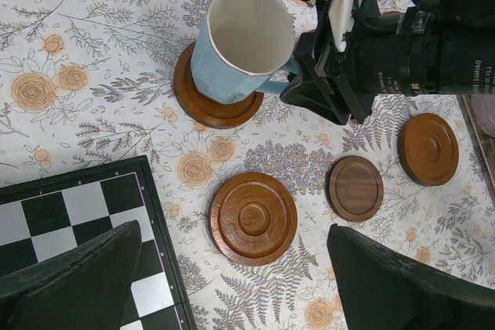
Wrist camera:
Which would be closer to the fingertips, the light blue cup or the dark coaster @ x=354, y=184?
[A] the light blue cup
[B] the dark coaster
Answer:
A
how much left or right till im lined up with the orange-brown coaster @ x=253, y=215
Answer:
Right: 1.8 centimetres.
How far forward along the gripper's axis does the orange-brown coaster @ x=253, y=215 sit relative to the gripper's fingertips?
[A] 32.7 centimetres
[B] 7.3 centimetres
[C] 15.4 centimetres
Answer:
C
